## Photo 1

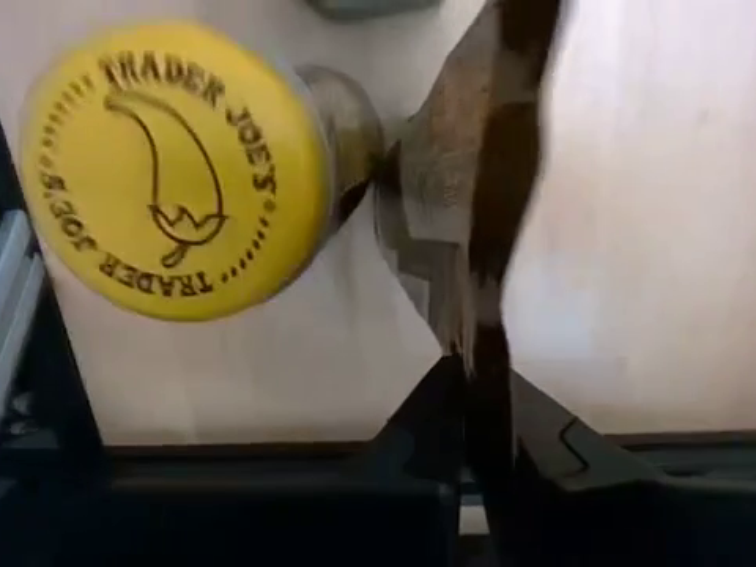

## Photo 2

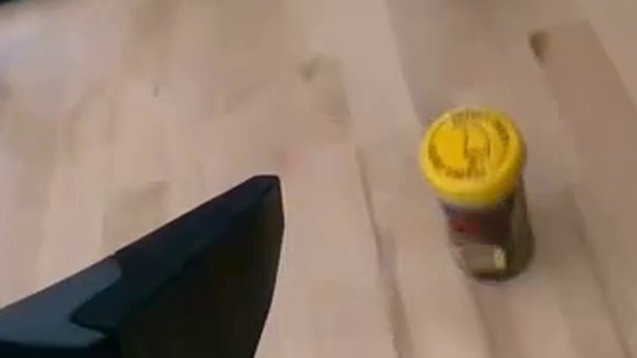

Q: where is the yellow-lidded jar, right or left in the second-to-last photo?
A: left
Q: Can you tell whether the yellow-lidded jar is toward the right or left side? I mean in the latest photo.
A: right
